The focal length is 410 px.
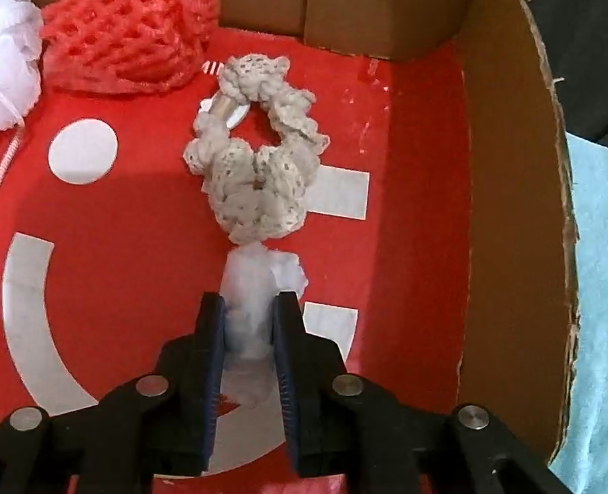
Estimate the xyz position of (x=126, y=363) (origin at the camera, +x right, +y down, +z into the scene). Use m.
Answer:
(-0.061, 0.043, 0.133)

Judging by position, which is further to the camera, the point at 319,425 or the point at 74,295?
the point at 74,295

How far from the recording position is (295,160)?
140mm

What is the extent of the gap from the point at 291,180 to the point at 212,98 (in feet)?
0.191

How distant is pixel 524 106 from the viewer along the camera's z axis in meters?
0.101

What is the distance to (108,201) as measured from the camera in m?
0.149

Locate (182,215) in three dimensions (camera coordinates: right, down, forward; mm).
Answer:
(-46, -12, 152)

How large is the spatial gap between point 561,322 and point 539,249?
2.1cm

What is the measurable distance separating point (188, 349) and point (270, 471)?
0.067 m

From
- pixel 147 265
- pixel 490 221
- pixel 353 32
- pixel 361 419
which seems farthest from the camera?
pixel 353 32

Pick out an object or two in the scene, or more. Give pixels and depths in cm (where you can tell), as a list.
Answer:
- beige crocheted ring (256,150)
- red-lined cardboard box (502,150): 11.4 cm
- white fluffy wad (259,289): 12.1 cm

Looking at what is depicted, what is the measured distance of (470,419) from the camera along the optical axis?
74 mm

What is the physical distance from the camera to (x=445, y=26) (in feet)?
0.498

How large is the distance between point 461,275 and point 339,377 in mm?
64

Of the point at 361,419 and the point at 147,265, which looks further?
the point at 147,265

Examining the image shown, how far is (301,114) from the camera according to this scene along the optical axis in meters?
0.145

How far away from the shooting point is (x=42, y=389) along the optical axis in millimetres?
124

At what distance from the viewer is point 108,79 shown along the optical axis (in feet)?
0.468
